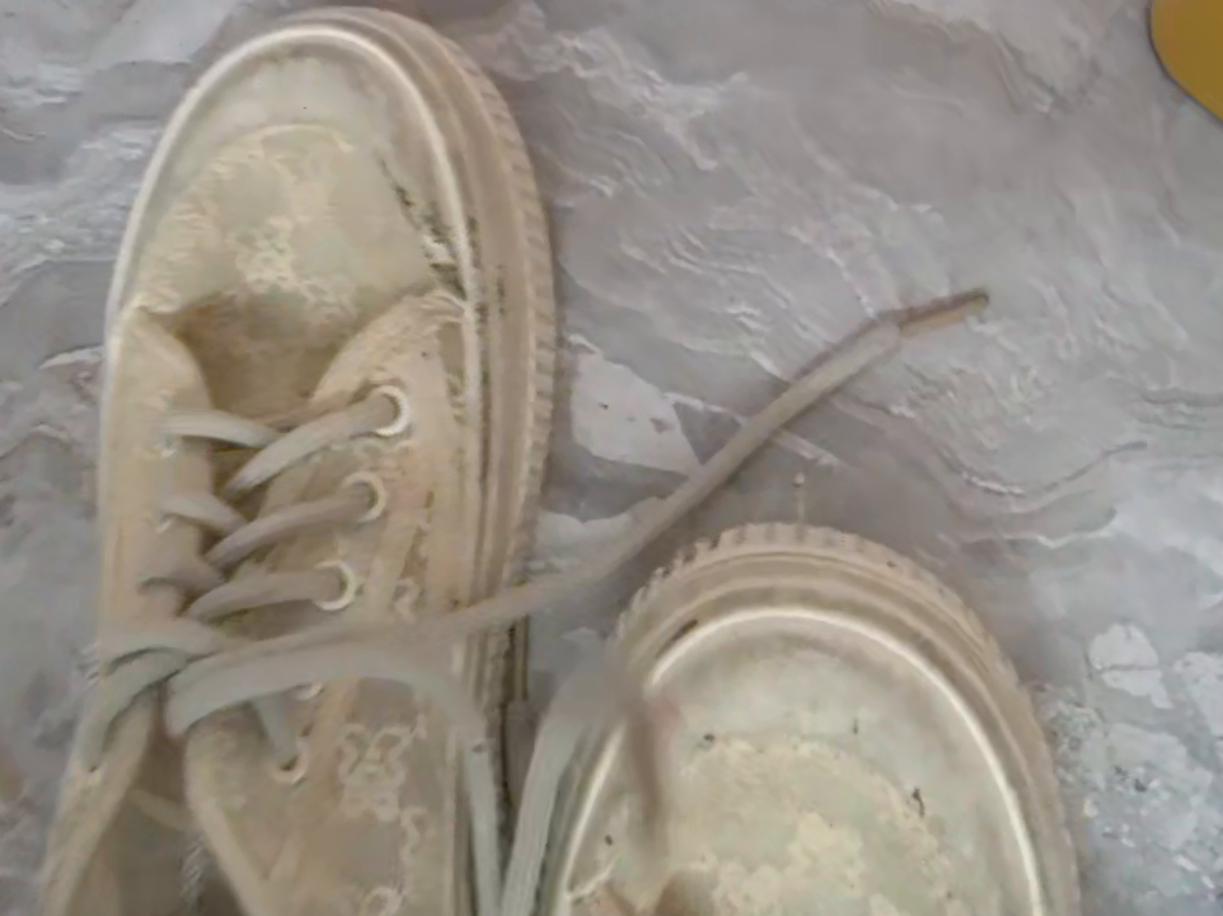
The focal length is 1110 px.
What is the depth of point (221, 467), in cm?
21.5
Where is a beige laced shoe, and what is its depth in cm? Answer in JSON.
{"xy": [330, 302], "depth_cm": 22.5}
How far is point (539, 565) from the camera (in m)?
0.255
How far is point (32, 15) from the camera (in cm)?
31.2
